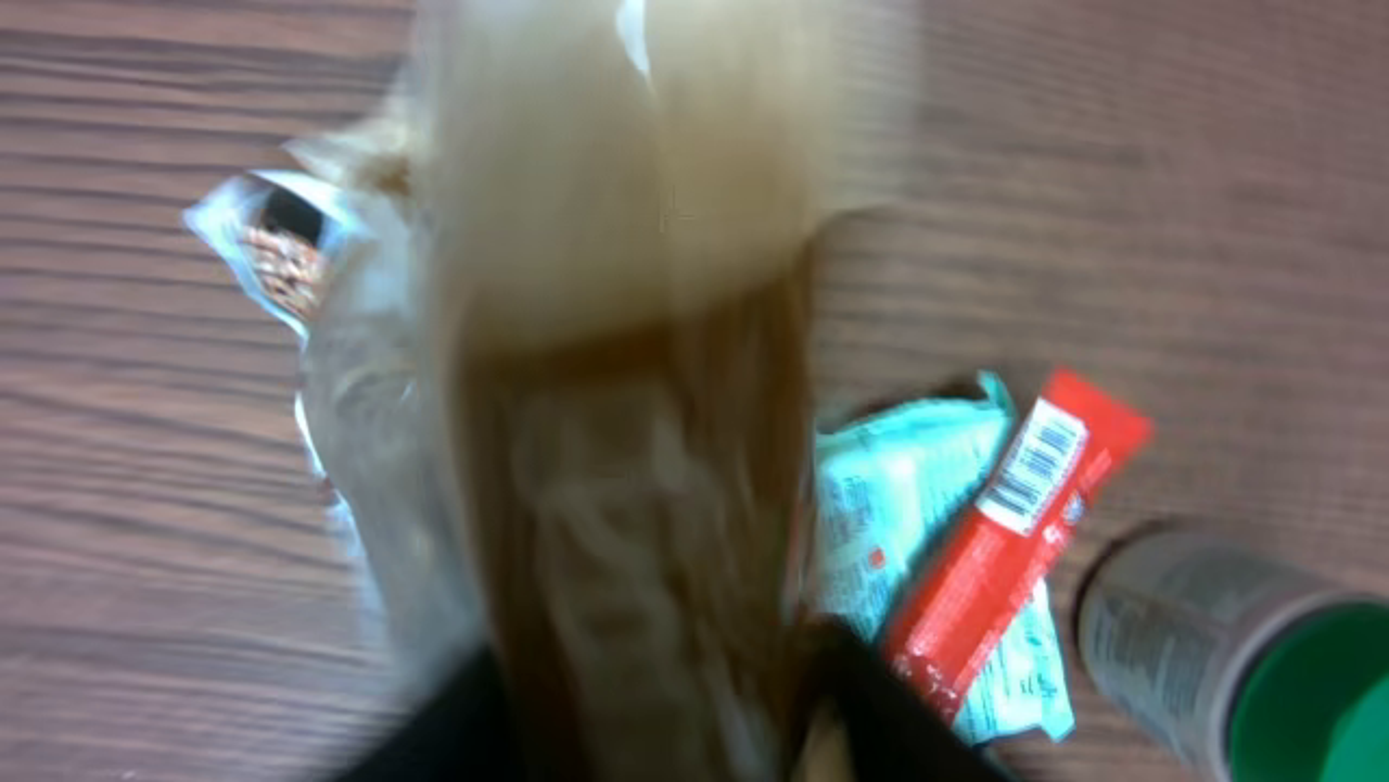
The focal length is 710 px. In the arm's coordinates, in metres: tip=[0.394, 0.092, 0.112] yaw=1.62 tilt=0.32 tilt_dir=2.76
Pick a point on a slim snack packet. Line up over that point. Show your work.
Slim snack packet: at (1081, 433)
Spot straight below the gripper: (635, 449)
Offset right in the image ≈ 0.126 m
Offset up in the image ≈ 0.008 m
Image right, in the arm's axes = (cos(yaw), sin(yaw)) = (cos(1.62), sin(1.62)) = (-0.049, 0.999)
Image up, in the arm's axes = (-sin(yaw), cos(yaw)) = (-0.999, -0.049)
Move = offset right × image right + offset up × image up = 0.126 × (-0.049, 0.999) + 0.008 × (-0.999, -0.049) = (-0.014, 0.125) m
Target = tip + move = (0.394, 0.092) + (-0.014, 0.125) = (0.380, 0.217) m
Distance to move = √((-0.014)² + 0.125²) = 0.126 m
Lined up before the move (within 0.02 m)? 0.126 ≥ 0.02, so no
